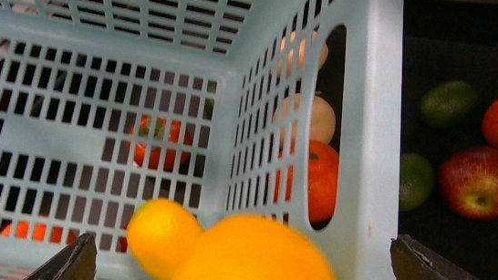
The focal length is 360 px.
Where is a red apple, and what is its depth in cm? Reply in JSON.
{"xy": [471, 175], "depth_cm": 42.1}
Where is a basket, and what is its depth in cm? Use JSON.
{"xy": [53, 44], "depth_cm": 33.3}
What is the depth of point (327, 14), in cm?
20.6
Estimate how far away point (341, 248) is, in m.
0.150
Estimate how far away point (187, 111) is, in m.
0.347
